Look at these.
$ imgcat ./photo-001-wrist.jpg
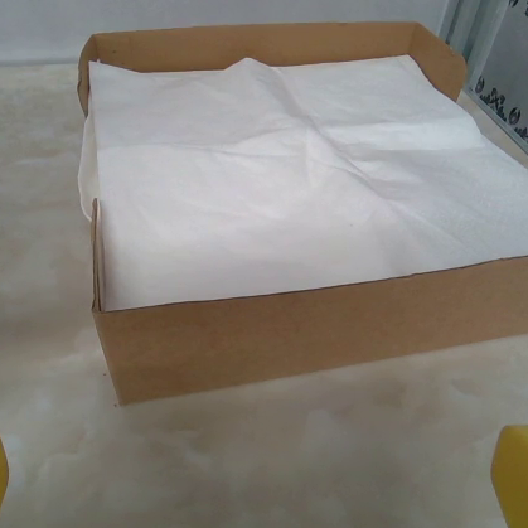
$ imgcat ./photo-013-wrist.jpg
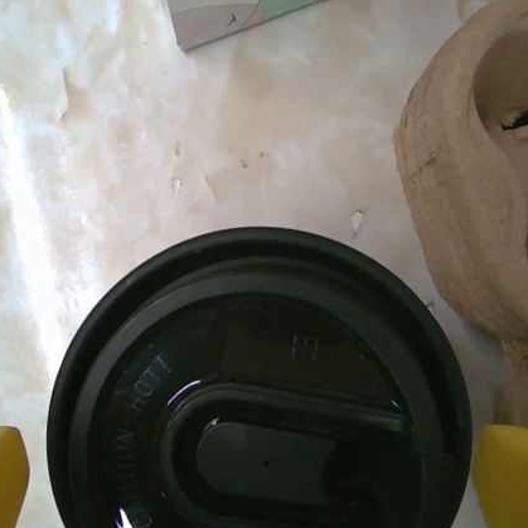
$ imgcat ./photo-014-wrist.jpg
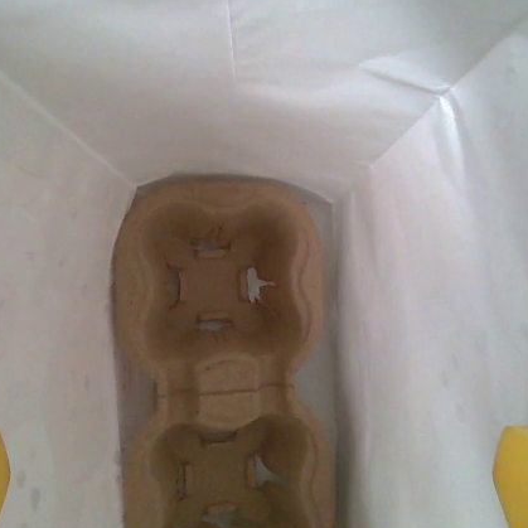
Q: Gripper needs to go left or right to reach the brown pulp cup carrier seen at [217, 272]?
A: left
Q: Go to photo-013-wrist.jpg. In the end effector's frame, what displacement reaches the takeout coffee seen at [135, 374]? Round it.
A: left 0.02 meters / up 0.01 meters / forward 0.01 meters
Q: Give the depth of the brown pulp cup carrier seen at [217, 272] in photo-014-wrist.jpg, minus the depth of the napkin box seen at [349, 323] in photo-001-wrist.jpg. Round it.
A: 0.10 meters
